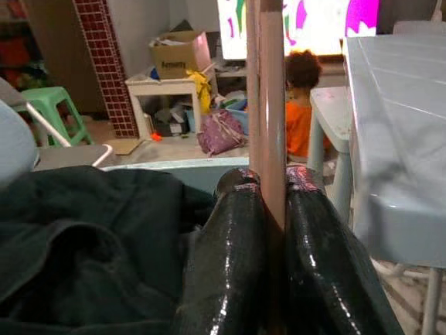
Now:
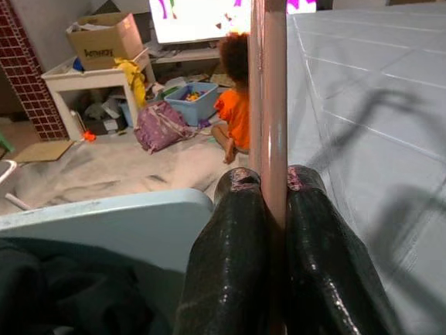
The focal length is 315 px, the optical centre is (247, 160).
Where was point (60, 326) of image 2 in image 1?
[197, 224]
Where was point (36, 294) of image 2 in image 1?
[183, 203]
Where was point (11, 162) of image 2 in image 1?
[108, 147]
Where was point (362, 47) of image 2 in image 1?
[418, 63]
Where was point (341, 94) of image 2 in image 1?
[399, 91]
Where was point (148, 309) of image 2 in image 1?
hidden
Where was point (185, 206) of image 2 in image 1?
hidden
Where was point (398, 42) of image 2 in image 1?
out of view
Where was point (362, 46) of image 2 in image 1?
[419, 62]
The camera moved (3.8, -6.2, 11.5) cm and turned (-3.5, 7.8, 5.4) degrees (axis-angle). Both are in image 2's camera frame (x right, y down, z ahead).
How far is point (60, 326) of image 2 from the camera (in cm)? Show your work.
Same point in image 1: (197, 224)
Lens distortion: small
Corrected for the turn = (197, 224) rotated by (3.5, -7.8, -5.4) degrees = (158, 212)
Shift in y = 212 − 326 = -114 px
Pixels from centre = 212 − 160 = 52 px
Depth = (focal length × move down − pixels from centre × move ahead) ÷ shift = (315 × (-6.2) − 52 × 11.5) ÷ (-114) = (-1953 − 598) ÷ (-114) = -2551 ÷ (-114) = 22.4 cm
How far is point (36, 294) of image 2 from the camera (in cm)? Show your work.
Same point in image 1: (183, 203)
Lens distortion: small
Corrected for the turn = (183, 203) rotated by (3.5, -7.8, -5.4) degrees = (141, 193)
Shift in x = 141 − 36 = 105 px
Pixels from centre = 141 − 247 = -106 px
Depth = (focal length × move right − pixels from centre × move ahead) ÷ shift = (315 × 3.8 − (-106) × 11.5) ÷ 105 = (1197 − (-1219)) ÷ 105 = 2416 ÷ 105 = 23.0 cm
